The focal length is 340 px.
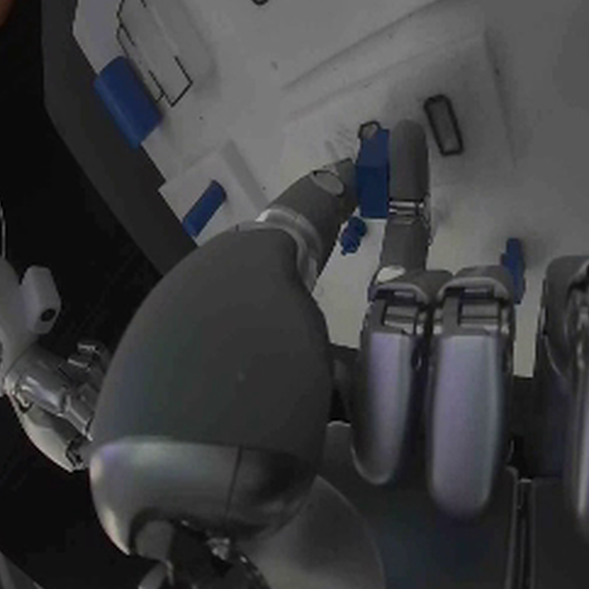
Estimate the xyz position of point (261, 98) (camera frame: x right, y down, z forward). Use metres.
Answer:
(-0.022, -0.095, 0.189)

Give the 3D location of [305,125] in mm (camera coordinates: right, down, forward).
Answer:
(5, -73, 171)

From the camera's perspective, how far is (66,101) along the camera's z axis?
1.406 feet

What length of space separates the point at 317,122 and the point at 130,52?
0.542 ft

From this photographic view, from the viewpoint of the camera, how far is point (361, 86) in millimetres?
135

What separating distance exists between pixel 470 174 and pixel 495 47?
4.7cm

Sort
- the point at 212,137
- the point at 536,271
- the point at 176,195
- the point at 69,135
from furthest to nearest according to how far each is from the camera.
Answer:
1. the point at 69,135
2. the point at 176,195
3. the point at 212,137
4. the point at 536,271

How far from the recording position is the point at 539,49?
0.275 ft

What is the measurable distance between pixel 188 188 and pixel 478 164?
10.08 inches

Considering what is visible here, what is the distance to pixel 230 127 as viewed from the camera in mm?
228

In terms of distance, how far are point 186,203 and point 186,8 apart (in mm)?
175

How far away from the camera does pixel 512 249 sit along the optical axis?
0.472 feet

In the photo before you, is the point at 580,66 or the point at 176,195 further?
the point at 176,195

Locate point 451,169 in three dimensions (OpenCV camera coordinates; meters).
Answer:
(0.071, -0.045, 0.134)

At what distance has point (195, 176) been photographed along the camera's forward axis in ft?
0.911

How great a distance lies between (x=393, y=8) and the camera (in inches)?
3.98

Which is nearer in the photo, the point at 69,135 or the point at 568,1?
the point at 568,1

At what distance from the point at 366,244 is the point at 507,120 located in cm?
12.8

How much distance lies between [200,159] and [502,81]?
0.245m

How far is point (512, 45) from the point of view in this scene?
8.9 cm

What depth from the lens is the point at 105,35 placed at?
23.8 cm

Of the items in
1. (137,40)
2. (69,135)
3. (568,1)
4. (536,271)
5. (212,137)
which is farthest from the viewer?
(69,135)

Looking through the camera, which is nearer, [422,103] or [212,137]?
[422,103]
